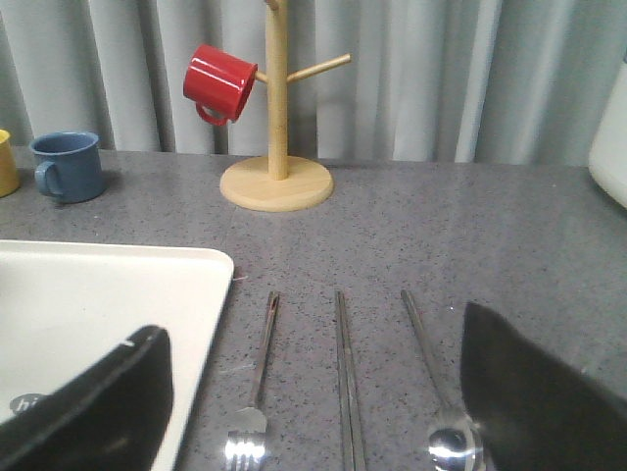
Should the gripper go up or down in the onboard camera view so it's aimed squarely at the metal utensil at (456,445)?
Answer: down
How much farther forward along the approach axis is the metal utensil at (456,445) than the fingertips (millimetres)?
Answer: 149 millimetres
Should the jaws be shifted right to match up with the metal utensil at (456,445)?
Answer: yes
